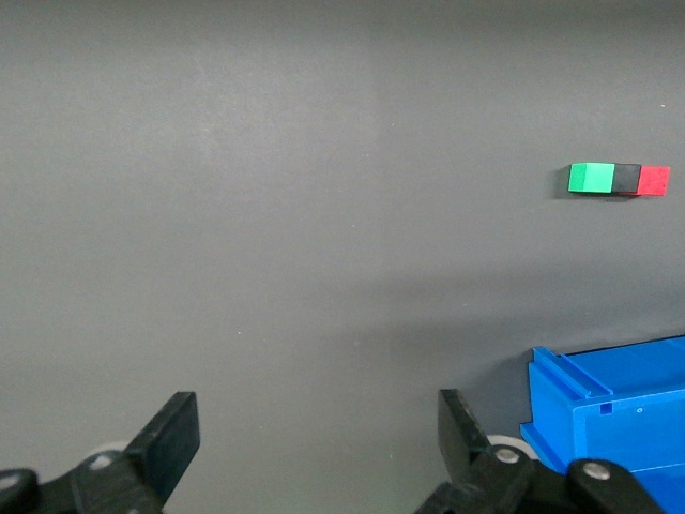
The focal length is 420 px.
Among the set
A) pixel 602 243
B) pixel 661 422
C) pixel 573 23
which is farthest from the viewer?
pixel 661 422

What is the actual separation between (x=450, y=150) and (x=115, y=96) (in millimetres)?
419

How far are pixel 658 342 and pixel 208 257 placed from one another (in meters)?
0.628

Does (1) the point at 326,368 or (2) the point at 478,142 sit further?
(1) the point at 326,368

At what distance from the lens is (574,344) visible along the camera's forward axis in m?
0.579

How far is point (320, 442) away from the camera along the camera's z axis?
0.598 meters

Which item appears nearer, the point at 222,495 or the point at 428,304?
the point at 428,304

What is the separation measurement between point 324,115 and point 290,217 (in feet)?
0.443

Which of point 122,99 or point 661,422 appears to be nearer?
point 122,99

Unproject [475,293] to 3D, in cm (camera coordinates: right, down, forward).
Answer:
(17.6, 4.4, 56.2)

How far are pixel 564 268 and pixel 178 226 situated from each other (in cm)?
51.6

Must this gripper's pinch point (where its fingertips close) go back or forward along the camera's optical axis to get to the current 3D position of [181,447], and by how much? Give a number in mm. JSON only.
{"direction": "back", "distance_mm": 28}

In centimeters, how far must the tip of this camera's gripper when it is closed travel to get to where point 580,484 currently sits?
9.6

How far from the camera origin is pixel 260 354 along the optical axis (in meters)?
0.570

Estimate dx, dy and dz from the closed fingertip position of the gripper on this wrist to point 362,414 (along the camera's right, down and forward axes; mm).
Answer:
(34, 157, 427)

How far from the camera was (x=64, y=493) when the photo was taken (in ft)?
0.331

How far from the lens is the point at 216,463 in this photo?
60.1 cm

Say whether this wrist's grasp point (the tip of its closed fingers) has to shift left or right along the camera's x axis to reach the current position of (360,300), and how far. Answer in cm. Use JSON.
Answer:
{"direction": "right", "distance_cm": 3.0}

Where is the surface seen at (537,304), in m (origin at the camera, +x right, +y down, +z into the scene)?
(0.263, 0.059, 0.567)

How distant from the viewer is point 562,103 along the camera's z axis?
1.697 feet

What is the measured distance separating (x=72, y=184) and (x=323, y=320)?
0.366m

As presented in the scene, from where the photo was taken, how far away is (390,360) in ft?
1.892

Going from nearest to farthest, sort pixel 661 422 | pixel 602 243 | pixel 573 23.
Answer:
pixel 573 23 → pixel 602 243 → pixel 661 422

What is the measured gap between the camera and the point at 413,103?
51.3 centimetres

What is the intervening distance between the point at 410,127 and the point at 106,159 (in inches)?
15.08

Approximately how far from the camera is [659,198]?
0.543 m

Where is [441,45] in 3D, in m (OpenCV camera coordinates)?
(0.116, -0.263, 0.501)
